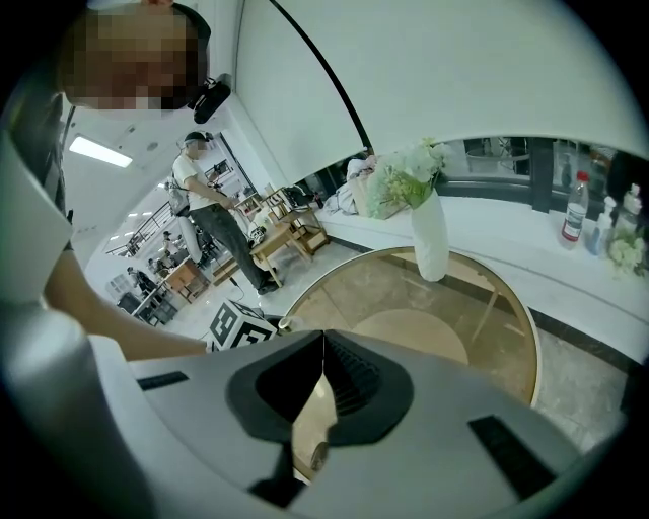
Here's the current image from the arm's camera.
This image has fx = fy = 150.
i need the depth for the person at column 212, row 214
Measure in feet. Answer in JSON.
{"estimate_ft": 3.6}

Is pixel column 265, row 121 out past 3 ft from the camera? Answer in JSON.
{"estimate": true}

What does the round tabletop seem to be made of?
Tinted, see-through glass

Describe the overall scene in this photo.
A gripper's dark jaws are in the foreground, with a round table and a white vase of flowers just beyond them. Bottles stand on a white ledge to the right, and someone in a cap stands on the left side of a bright indoor room. More people and furniture are visible in the background.

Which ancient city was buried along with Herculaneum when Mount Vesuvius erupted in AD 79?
Pompeii was buried along with Herculaneum in that eruption.

